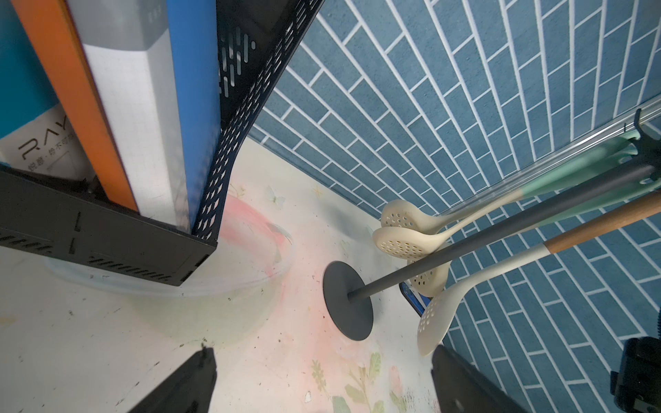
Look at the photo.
Operator: Which sits closer to the camera, the point at x=171, y=157 or the point at x=497, y=160, in this frame?
[1] the point at x=171, y=157
[2] the point at x=497, y=160
Robot: [1] the point at x=171, y=157
Operator: i need the depth for the point at x=311, y=138
[1] 0.283 m
[2] 0.503 m
[3] 0.160 m
[4] 0.090 m
Robot: [2] 0.503 m
Operator: What's the z-distance of the point at x=53, y=335 from the camera?
[1] 0.349 m
[2] 0.243 m
[3] 0.169 m
[4] 0.500 m
Robot: [3] 0.169 m
Operator: Please compute the straight-line distance between the point at x=53, y=335 and the point at x=497, y=160.
[1] 0.848 m
[2] 0.301 m
[3] 0.505 m
[4] 1.424 m
Robot: [1] 0.848 m
